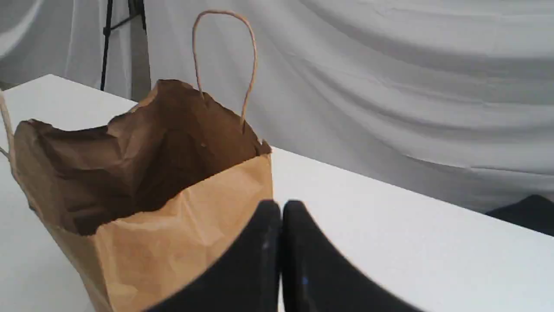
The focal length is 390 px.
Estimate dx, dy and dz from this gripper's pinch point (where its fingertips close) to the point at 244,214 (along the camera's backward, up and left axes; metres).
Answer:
(-0.188, -0.034, 0.029)

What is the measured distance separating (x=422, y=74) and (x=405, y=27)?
0.492ft

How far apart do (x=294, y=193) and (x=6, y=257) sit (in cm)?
42.9

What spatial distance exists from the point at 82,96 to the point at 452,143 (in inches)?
41.95

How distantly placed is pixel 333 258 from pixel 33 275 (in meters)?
0.582

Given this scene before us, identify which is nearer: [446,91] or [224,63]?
[446,91]

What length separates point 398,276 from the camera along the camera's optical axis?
536 mm

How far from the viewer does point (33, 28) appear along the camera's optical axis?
5.500 ft

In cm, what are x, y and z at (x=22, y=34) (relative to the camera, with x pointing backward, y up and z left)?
(-167.4, 41.5, 109.2)

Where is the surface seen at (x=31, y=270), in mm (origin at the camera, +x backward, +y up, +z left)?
(-534, -185, 336)

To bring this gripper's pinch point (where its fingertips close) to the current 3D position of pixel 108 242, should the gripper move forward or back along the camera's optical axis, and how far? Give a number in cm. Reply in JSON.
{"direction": "forward", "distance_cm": 13.0}

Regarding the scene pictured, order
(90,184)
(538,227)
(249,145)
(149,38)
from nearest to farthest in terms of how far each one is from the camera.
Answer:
(249,145), (90,184), (538,227), (149,38)

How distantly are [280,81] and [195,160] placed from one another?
996 mm

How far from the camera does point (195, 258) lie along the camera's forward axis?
28.9 cm

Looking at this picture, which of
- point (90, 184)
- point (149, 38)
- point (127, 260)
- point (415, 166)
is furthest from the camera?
point (149, 38)

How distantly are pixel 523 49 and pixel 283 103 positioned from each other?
0.771 metres

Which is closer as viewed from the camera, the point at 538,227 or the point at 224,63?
the point at 538,227

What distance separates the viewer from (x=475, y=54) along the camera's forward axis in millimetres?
1054

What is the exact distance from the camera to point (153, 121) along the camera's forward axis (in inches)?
17.66

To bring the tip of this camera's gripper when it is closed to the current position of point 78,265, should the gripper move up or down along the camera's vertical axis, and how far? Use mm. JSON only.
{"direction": "down", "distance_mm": 60}

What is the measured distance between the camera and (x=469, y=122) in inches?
46.61

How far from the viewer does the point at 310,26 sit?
1.259m

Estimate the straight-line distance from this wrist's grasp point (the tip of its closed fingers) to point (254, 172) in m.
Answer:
0.192

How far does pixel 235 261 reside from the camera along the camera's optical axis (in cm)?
8.0

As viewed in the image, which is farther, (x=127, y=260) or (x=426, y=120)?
(x=426, y=120)

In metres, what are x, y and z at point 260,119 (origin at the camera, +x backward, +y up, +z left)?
(-1.553, 0.054, 0.080)

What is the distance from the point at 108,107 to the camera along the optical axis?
92.1cm
